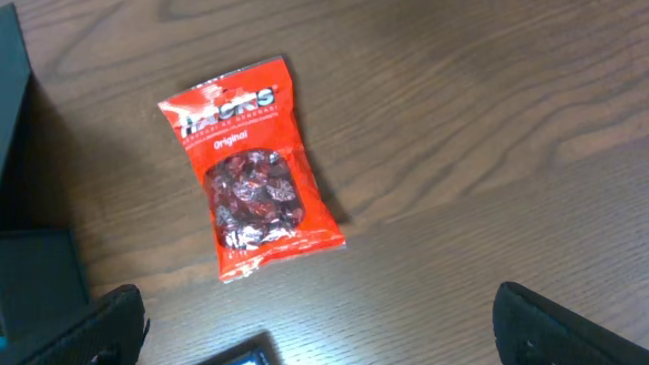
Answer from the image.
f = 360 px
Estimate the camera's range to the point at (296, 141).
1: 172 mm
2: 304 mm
2
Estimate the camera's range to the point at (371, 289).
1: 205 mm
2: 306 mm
2
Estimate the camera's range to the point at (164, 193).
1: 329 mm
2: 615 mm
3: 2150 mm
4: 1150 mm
1
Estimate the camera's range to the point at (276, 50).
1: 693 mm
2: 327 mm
2
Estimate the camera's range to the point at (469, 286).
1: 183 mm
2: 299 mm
2
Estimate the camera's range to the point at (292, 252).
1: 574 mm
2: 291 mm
2
